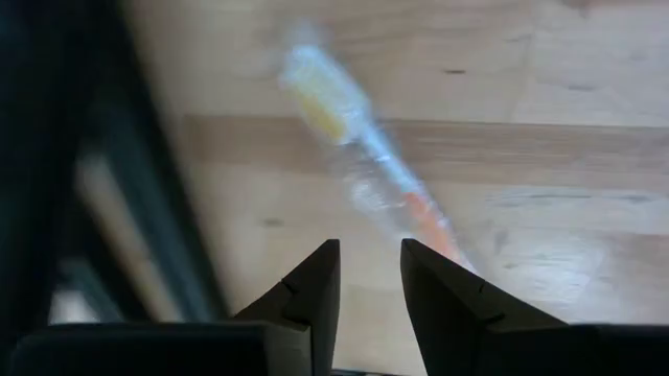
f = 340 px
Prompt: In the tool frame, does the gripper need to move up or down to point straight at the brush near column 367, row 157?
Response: up

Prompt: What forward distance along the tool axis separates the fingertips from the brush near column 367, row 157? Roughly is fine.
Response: roughly 3 cm

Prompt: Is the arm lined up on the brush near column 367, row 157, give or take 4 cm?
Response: yes

